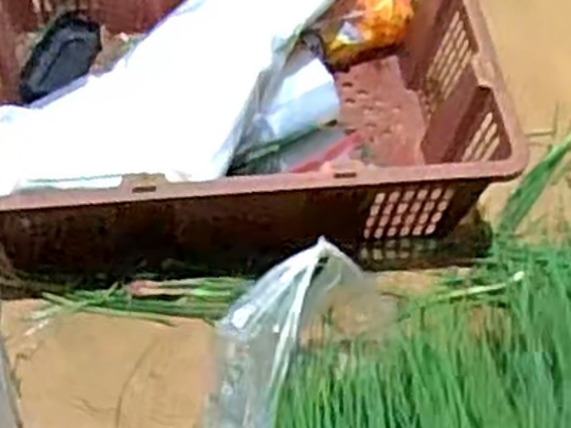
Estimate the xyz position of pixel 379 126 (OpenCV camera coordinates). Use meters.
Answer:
(0.095, -0.088, 0.973)

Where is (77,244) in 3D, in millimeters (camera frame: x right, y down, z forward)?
(-181, 26, 823)

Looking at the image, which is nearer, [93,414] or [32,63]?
[93,414]

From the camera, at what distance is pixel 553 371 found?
660mm

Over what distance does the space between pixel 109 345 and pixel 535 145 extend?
475mm

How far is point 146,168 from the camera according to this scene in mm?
782

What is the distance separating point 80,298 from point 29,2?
0.32 m

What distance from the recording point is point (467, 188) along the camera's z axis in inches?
33.40

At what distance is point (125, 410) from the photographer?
0.79 meters

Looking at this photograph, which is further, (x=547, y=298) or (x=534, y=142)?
(x=534, y=142)

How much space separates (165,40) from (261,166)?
0.533 feet

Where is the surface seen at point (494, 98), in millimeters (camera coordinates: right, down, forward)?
(174, -97, 812)

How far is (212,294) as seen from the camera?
32.58 inches

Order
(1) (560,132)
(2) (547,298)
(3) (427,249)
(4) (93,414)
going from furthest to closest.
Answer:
(1) (560,132), (3) (427,249), (4) (93,414), (2) (547,298)

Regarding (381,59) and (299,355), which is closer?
(299,355)

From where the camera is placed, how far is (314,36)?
0.95 metres

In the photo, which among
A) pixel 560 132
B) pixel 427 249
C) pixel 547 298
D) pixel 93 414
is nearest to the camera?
pixel 547 298

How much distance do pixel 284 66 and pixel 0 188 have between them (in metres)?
0.29

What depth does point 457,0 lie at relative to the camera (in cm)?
89.2

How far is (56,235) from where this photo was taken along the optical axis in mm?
810

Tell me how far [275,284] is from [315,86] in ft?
1.00

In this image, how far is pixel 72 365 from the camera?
0.80m

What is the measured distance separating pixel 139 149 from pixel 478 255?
329mm
